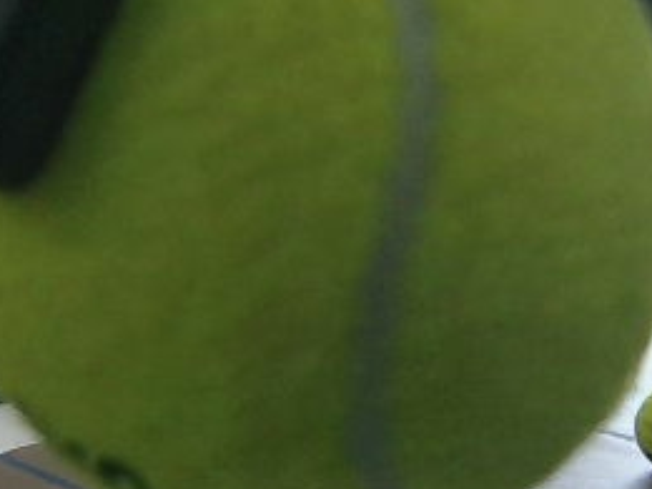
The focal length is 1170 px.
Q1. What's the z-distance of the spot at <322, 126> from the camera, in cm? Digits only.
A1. 12.3

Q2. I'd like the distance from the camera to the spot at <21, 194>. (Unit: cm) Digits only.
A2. 13.1

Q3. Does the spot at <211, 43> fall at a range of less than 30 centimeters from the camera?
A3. yes

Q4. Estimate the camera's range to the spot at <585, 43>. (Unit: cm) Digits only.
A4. 13.2

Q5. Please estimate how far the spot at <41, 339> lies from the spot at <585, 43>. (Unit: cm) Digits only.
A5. 7.1

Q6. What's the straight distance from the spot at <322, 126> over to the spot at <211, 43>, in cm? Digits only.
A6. 1.5

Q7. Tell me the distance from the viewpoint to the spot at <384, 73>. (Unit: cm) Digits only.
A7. 12.4

